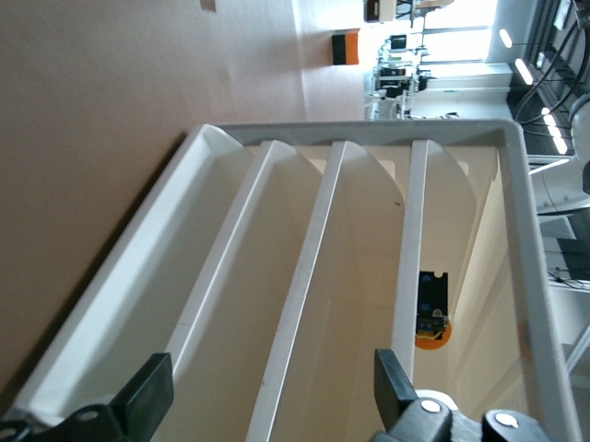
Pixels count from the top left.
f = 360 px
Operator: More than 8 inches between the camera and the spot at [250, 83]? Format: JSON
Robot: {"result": true}
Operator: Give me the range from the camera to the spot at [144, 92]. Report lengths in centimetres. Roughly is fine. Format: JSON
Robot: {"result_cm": 29}
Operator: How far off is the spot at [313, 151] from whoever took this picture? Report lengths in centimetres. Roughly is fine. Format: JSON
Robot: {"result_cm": 33}
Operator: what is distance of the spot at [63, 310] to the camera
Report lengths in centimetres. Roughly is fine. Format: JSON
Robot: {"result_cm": 23}
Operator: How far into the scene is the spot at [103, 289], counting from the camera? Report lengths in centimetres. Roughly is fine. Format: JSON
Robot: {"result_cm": 24}
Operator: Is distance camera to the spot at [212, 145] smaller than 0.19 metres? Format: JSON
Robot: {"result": false}
